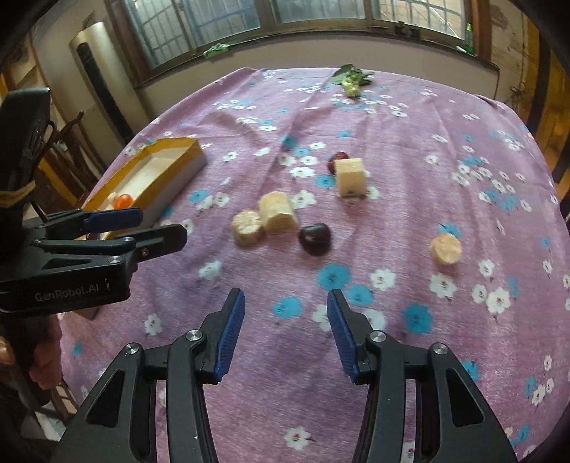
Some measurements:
farther-by pixel (x=422, y=75) vs pixel (x=263, y=352) ... 612 mm
camera proximity pixel (x=432, y=348) vs pixel (x=340, y=373) ... pixel (x=432, y=348)
distance camera to pixel (x=327, y=397) ... 119 mm
pixel (x=277, y=60) camera depth ... 1011 mm
pixel (x=277, y=60) to pixel (x=356, y=249) straight line ... 1372 mm
Euclidean distance pixel (x=263, y=352) to pixel (x=340, y=373) ... 58 mm
